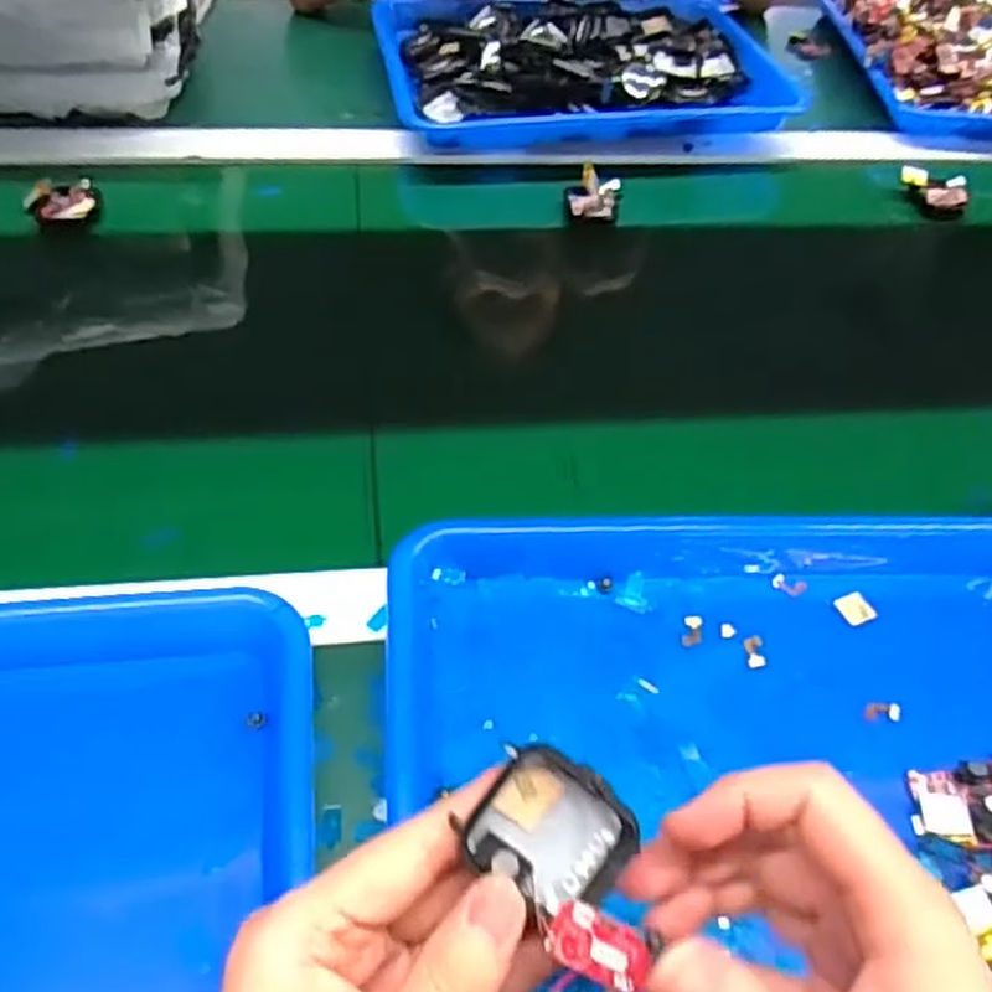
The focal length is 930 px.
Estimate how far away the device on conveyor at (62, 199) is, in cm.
64.5
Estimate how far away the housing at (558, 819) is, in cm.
24.8
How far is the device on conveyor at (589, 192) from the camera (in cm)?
68.7
